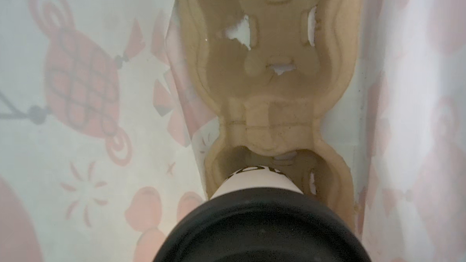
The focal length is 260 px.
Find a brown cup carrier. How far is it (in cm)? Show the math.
Location: (271, 108)
Endpoints: (189, 73), (349, 79)
Size in pixels = √((349 - 189)² + (79 - 73)²) = 160 px
Physical size ≈ 10.1 cm
Depth = focal length · physical size / size in pixels = 260 · 10.1 / 160 = 16.4 cm
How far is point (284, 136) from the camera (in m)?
0.174
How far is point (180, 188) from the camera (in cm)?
16.0
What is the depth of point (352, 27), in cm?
15.7
